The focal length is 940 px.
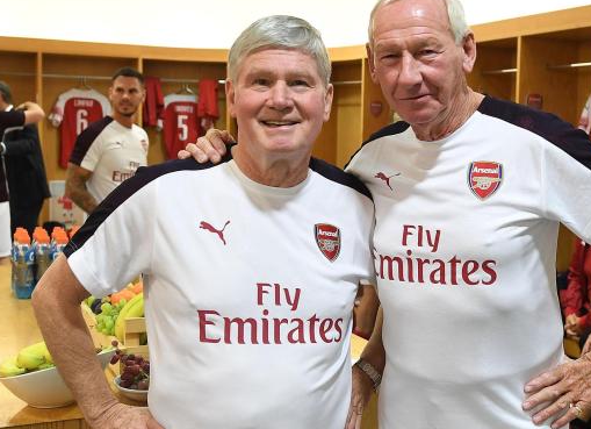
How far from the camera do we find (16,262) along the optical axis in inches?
153

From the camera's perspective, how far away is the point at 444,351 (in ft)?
6.00

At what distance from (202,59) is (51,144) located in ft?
5.68

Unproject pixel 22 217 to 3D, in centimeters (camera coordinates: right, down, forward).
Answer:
(-210, 3, 747)

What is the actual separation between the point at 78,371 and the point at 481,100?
968 millimetres

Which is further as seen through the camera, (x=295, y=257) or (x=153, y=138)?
(x=153, y=138)

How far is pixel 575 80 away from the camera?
20.9 feet

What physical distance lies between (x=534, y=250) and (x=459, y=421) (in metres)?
0.37

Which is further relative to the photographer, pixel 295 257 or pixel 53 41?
pixel 53 41

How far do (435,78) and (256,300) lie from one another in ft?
1.81

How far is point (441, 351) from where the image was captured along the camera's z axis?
6.01ft

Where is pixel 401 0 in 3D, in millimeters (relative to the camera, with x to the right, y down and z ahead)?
(207, -415, 1863)

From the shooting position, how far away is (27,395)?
2145 millimetres

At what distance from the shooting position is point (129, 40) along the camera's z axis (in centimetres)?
1011

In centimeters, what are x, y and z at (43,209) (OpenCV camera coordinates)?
(-244, -4, 940)

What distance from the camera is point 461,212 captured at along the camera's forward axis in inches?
71.5

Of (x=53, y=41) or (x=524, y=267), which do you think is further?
(x=53, y=41)

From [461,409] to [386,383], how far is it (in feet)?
0.63

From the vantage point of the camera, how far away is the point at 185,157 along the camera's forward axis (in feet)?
6.09

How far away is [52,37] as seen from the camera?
984 centimetres

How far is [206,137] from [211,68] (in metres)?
8.41
